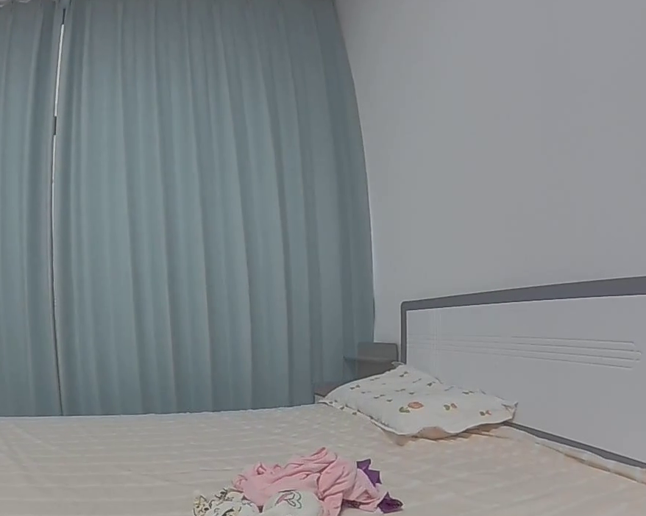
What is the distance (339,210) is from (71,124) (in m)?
1.50

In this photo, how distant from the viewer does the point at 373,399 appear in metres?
1.35

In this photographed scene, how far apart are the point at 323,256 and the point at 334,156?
57.8 cm

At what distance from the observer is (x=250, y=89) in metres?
2.16

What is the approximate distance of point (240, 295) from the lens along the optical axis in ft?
6.25

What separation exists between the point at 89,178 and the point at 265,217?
924 millimetres

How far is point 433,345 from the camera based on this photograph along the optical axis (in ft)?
5.31

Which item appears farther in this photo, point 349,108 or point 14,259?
point 349,108

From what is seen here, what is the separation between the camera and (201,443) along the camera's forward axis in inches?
39.06

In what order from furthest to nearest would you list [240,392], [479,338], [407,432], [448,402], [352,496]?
[240,392]
[479,338]
[448,402]
[407,432]
[352,496]

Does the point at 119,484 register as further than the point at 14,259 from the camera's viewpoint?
No

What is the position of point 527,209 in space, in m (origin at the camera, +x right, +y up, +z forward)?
(0.665, 0.181, 1.273)

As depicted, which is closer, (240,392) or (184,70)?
(240,392)

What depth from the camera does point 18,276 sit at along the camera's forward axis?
1478 mm

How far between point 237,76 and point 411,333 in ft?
5.40

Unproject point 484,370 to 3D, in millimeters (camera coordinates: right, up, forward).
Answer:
(586, -361, 1337)

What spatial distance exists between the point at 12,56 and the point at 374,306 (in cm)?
248.7

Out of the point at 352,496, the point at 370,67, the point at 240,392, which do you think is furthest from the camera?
the point at 370,67

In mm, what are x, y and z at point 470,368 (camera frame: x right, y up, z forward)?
(560, -374, 1405)

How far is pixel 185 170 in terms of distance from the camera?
6.281 feet

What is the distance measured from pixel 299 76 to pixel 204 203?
99.8cm

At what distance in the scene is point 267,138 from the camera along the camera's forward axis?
2127mm

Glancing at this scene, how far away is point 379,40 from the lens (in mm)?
2119
